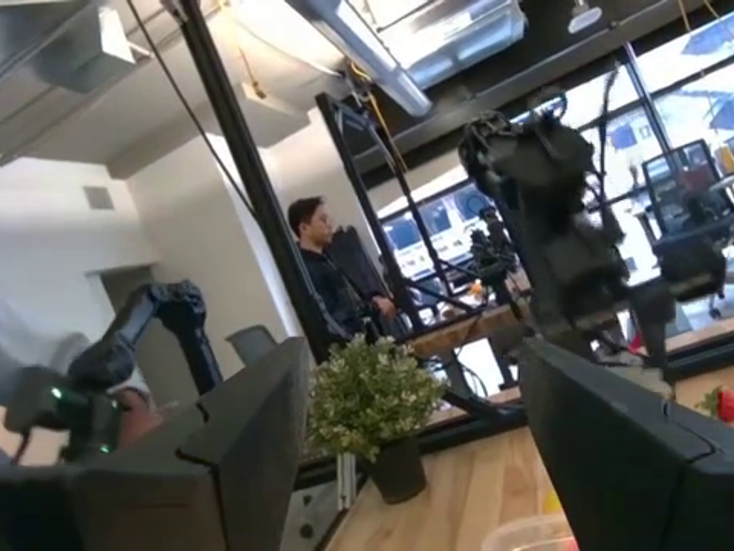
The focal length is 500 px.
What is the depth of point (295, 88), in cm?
399.5
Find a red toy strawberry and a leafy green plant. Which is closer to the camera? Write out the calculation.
Red toy strawberry: pixel (724, 404), depth ≈ 52.9 cm
Leafy green plant: pixel (376, 395), depth ≈ 62.5 cm
Depths: 52.9 < 62.5
Closer to the camera: red toy strawberry
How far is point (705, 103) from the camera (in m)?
3.995
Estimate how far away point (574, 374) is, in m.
0.087
